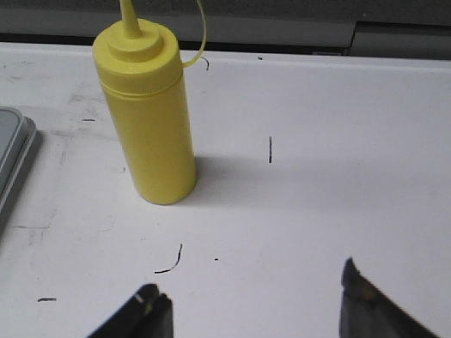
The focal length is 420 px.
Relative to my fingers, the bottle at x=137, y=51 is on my left.
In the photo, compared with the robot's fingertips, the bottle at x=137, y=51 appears higher.
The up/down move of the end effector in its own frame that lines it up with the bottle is 2.4 inches up.
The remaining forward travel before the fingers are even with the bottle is 7.9 inches.
